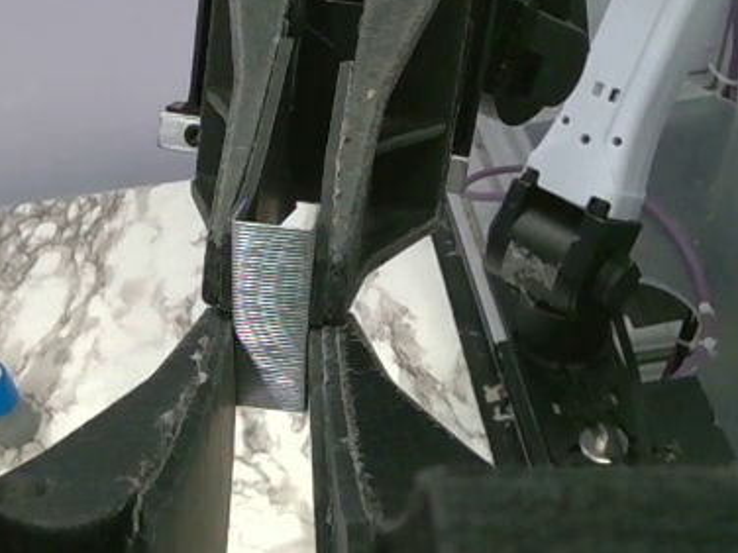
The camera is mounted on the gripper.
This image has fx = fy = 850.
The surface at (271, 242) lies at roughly 13.1 cm from the camera.
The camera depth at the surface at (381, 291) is 67.9 cm.
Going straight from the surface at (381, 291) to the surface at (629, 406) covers 20.6 cm.
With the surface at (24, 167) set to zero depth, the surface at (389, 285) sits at -12.6 cm.
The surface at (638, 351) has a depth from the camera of 60.4 cm.
